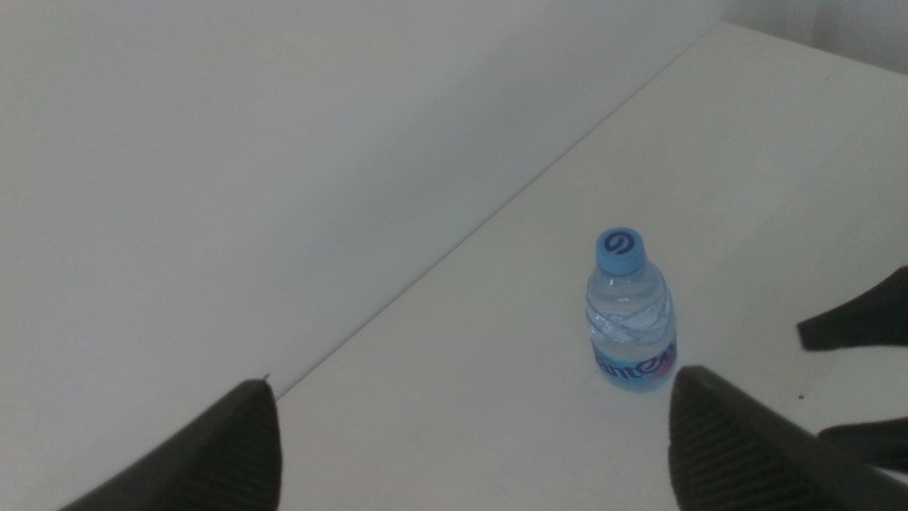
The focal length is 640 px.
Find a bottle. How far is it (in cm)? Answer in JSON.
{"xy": [632, 312], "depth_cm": 43.8}
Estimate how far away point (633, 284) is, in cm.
42.8
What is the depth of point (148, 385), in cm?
53.7
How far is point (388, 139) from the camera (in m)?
0.563
